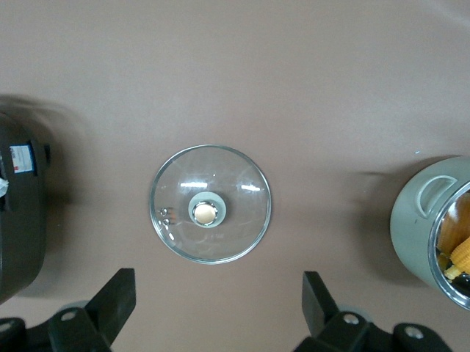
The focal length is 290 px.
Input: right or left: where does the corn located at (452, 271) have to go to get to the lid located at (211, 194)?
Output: left
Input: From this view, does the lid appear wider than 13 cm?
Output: Yes.
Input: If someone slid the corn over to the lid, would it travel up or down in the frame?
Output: up
